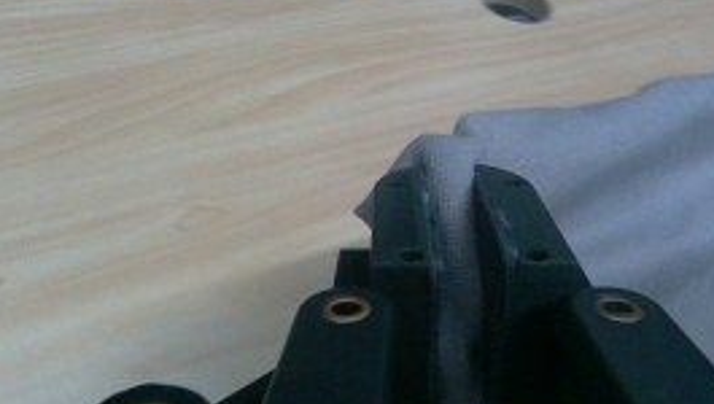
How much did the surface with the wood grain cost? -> The photo can't tell us what that surface cost.
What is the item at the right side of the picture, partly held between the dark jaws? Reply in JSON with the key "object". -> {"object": "cloth"}
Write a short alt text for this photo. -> A black gripper pinches a fold of greyish fabric above a pale wood-grain surface.
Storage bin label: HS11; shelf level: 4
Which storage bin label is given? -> The storage bin label given is HS11.
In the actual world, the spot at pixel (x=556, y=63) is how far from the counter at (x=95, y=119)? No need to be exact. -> 26 cm
